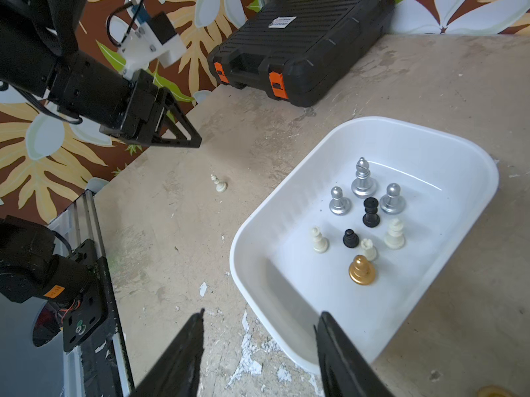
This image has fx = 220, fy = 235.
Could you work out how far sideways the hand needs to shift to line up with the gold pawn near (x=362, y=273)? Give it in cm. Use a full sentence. The left/right gap between the gripper fingers and the gold pawn near (x=362, y=273) measures 10.5 centimetres to the right.
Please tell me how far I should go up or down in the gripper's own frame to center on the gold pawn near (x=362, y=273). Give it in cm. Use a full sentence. The up/down offset of the gold pawn near (x=362, y=273) from the tool axis, in the end effector's frame, is 7.9 centimetres down.
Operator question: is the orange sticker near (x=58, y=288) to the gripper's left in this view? Yes.
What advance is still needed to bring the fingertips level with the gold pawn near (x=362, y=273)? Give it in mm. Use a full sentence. The forward distance from the fingertips along the tool axis to the gold pawn near (x=362, y=273) is 110 millimetres.
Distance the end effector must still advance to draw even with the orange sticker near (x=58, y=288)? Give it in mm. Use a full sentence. The axial distance from the jaws to the orange sticker near (x=58, y=288) is 188 millimetres.
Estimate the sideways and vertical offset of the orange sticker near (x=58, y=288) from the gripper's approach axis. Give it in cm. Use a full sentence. Aligning the claw with the orange sticker near (x=58, y=288) in gripper coordinates takes 31.7 centimetres to the left and 18.8 centimetres down.
